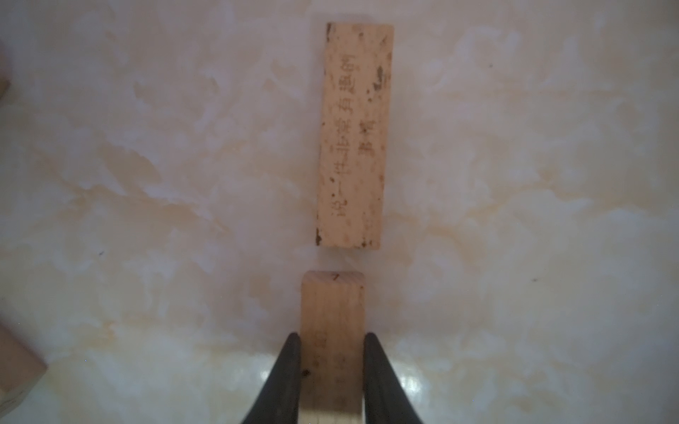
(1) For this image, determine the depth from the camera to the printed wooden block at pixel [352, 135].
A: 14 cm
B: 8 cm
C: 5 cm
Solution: B
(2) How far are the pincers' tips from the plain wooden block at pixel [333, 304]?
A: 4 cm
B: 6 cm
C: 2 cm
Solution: C
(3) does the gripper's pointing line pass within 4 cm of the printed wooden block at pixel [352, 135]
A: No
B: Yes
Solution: A
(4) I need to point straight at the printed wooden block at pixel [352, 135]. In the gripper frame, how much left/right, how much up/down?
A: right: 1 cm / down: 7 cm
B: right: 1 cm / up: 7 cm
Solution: B
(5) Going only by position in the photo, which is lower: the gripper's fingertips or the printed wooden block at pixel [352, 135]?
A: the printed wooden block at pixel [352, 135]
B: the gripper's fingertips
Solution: B
